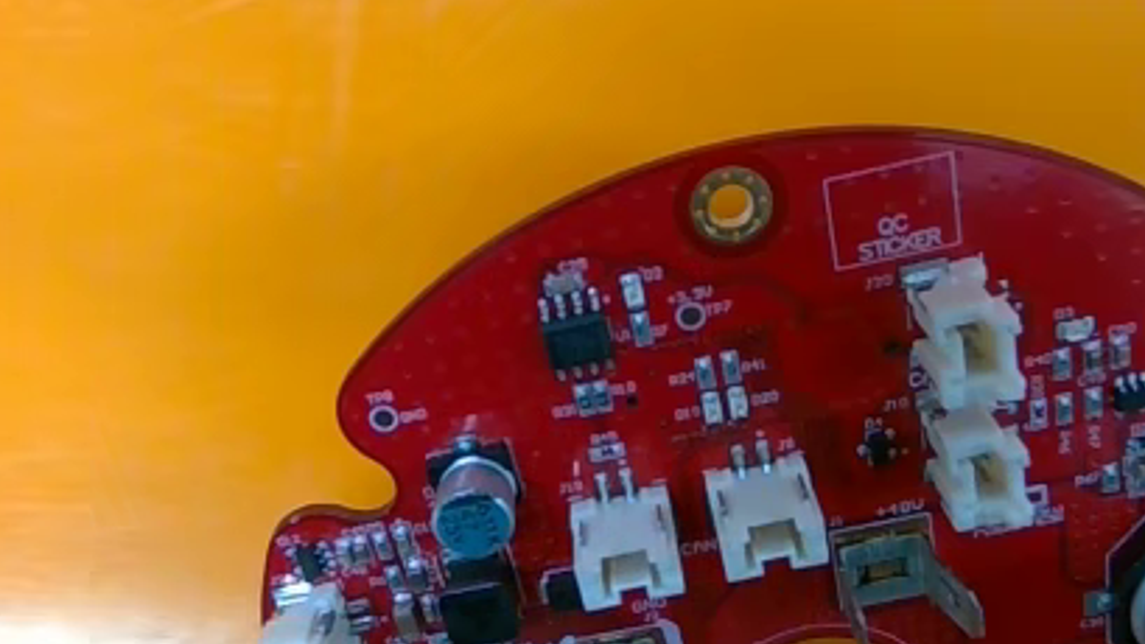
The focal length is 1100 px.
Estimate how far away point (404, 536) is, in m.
0.10
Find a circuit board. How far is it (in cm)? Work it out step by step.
Position in the image: (611, 463)
Opposite edges: (307, 507), (1130, 574)
Size in pixels = √((1130 − 307)² + (574 − 507)²) = 826 px
Actual size ≈ 7.7 cm
Distance = focal length × actual size ÷ size in pixels = 1100 × 7.7 ÷ 826 = 10.3 cm
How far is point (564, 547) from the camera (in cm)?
10.1
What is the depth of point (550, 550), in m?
0.10
